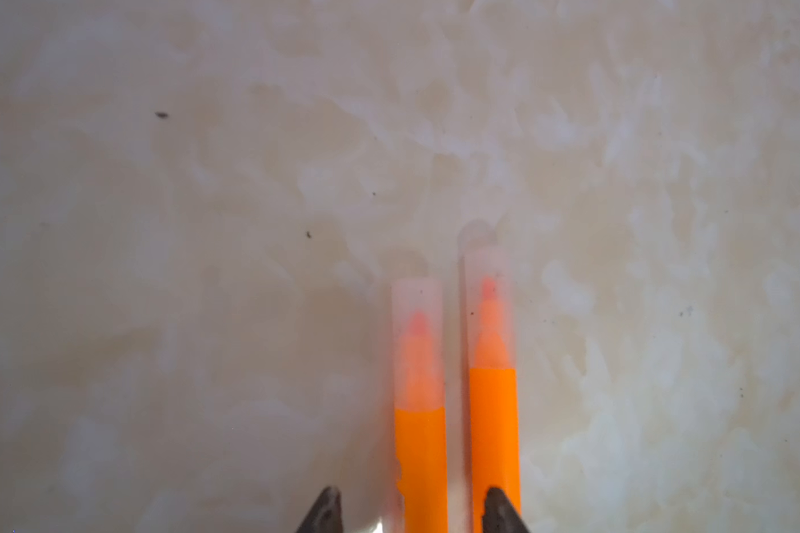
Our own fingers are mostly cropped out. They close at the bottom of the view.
jaws-to-orange plastic marker pen @ 418,295 translation:
right by 0.4 cm; up by 3.1 cm; forward by 4.9 cm
